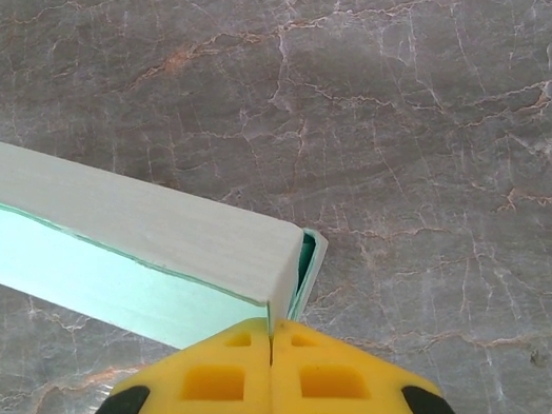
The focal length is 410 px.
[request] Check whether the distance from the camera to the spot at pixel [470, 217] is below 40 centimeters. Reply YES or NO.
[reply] YES
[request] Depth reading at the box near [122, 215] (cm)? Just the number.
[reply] 11.2
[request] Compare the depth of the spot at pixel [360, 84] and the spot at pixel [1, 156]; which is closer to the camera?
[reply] spot at pixel [1, 156]
